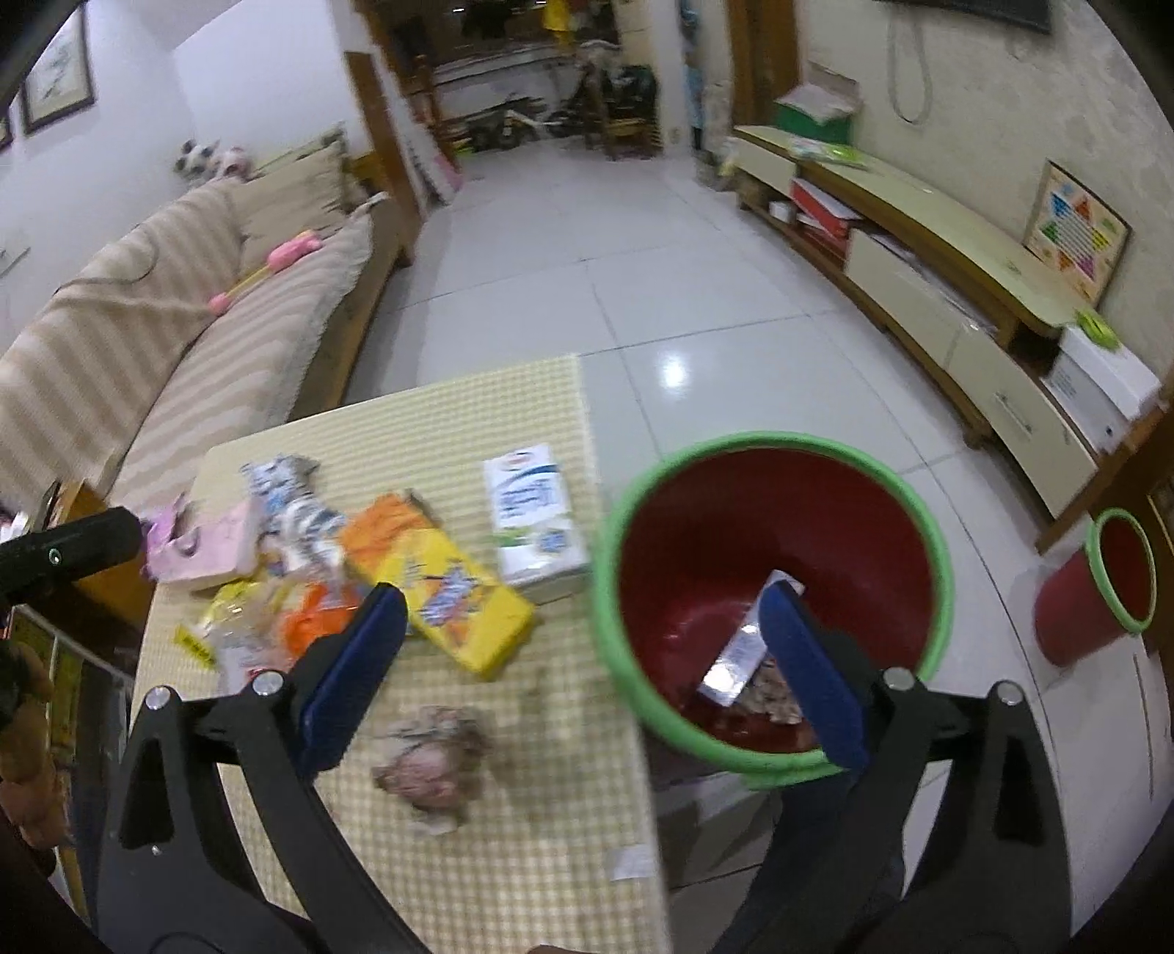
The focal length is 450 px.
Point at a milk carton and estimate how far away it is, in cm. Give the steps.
Pixel: (536, 534)
Endpoints: (494, 538), (569, 514)
Size in the image = √((569 − 494)² + (538 − 514)²) = 79 px
Real size ≈ 5.2 cm
Depth = focal length × real size / size in the image = 450 × 5.2 / 79 = 29.6 cm
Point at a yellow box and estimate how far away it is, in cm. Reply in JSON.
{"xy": [458, 604], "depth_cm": 25.5}
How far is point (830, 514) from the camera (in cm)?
33.6
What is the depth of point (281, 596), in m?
0.317
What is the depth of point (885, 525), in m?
0.288
